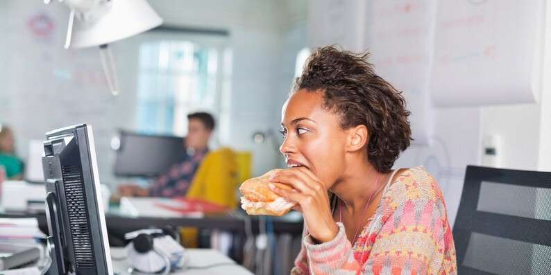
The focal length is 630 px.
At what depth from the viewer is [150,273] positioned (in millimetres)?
2045

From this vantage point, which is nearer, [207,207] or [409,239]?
[409,239]

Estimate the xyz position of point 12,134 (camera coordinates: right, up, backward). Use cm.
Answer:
(-246, 3, -589)

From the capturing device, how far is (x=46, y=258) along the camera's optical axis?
219 centimetres

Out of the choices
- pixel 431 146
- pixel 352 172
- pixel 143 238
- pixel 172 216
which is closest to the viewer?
pixel 352 172

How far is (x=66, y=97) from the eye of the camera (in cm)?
664

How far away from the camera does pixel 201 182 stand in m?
4.48

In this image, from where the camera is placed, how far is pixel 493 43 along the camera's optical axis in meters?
2.33

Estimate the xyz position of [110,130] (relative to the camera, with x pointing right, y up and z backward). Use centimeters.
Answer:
(-178, 8, -680)

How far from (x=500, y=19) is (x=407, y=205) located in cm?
119

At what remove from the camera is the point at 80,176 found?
141cm

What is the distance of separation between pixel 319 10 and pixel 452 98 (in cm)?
173

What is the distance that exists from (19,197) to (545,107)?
2737 mm

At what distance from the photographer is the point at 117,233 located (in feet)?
11.0

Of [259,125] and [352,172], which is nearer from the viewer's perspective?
[352,172]

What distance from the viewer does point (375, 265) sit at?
4.37 feet

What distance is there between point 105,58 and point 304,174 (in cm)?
105

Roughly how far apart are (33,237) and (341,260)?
138 cm

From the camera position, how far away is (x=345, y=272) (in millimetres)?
1271

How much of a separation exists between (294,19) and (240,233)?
12.7ft

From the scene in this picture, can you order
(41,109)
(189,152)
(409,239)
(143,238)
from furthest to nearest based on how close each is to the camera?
(41,109) > (189,152) > (143,238) > (409,239)

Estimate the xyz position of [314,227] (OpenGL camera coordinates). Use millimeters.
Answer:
(81, -187, -1304)

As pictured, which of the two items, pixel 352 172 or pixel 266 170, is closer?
pixel 352 172
